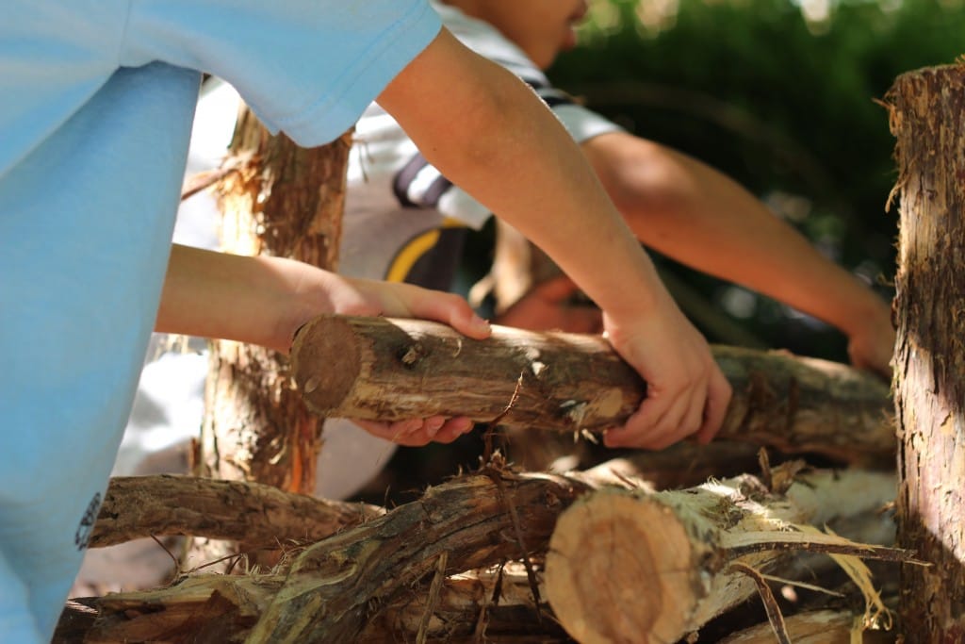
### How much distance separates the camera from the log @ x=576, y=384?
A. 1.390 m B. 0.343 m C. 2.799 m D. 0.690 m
A.

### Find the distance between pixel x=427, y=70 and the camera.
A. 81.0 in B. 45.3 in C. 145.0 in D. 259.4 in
B.

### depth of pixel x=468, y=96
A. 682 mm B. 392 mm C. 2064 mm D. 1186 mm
D.

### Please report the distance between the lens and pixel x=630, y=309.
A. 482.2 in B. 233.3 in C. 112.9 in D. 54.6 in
D.

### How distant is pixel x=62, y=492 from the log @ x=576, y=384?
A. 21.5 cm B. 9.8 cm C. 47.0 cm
C.

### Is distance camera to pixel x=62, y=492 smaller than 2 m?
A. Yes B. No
A.

